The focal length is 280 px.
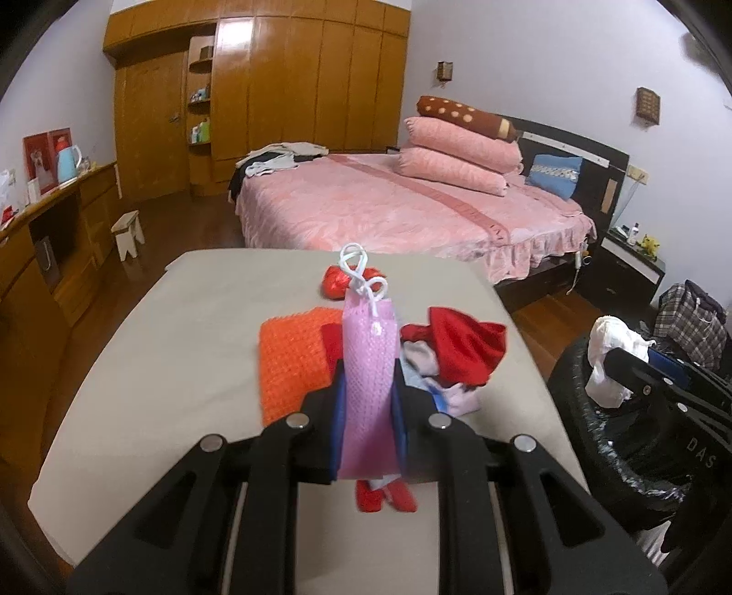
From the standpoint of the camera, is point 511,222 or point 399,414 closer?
point 399,414

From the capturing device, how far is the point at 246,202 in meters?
1.310

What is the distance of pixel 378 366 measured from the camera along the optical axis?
10.4cm

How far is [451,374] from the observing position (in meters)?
0.245

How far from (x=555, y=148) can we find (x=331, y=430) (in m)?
2.447

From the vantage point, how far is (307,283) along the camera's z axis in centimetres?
42.2

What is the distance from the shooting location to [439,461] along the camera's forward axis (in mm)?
65

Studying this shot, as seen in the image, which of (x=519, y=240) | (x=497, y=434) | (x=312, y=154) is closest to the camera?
(x=497, y=434)

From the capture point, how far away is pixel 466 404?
0.869 ft

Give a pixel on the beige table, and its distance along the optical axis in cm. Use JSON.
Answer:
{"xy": [160, 366], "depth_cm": 26.0}

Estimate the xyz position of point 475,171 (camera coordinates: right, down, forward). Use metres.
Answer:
(0.553, -0.669, 1.272)

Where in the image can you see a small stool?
[128,234]

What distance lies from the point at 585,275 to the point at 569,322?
48.4cm

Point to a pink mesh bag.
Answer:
[368, 380]

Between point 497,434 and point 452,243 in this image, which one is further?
point 452,243

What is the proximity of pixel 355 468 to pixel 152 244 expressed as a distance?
232.1 cm

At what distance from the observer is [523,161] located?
1.881m

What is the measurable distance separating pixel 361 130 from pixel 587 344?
3.543 m

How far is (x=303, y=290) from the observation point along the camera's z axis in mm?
406

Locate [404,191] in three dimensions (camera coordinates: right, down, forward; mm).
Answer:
(152, -460, 1119)
